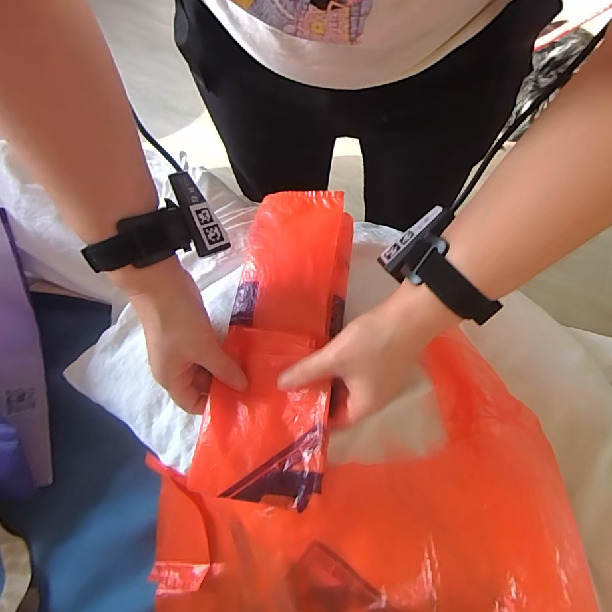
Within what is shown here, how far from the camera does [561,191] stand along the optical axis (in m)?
0.224

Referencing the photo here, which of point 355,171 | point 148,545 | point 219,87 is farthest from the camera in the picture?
point 355,171

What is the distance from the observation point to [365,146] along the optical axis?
609 millimetres

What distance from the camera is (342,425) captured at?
31.9cm

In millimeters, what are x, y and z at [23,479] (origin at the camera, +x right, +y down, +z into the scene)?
(-300, 185, 417)

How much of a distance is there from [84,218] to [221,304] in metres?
0.144

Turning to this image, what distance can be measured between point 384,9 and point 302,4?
0.054 m

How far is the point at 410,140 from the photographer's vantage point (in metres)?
0.572

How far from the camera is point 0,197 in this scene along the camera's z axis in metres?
0.442

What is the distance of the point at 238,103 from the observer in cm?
49.0

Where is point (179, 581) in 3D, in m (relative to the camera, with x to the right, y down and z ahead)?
(-0.127, 0.278, 0.394)

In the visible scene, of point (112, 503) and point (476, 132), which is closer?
point (112, 503)

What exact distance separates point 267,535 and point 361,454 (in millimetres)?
102

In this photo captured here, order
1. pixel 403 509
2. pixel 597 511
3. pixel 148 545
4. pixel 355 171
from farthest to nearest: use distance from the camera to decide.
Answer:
pixel 355 171 → pixel 148 545 → pixel 597 511 → pixel 403 509

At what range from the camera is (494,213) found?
24.5 centimetres

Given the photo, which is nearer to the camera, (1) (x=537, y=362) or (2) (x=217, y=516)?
(2) (x=217, y=516)

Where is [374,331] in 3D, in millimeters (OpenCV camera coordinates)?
(49, 18, 281)

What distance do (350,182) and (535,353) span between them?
0.951m

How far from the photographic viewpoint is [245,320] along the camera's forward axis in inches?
14.05

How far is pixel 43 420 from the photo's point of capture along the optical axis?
18.01 inches

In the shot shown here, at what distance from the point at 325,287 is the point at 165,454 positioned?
220 millimetres

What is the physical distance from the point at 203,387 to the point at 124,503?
207 millimetres
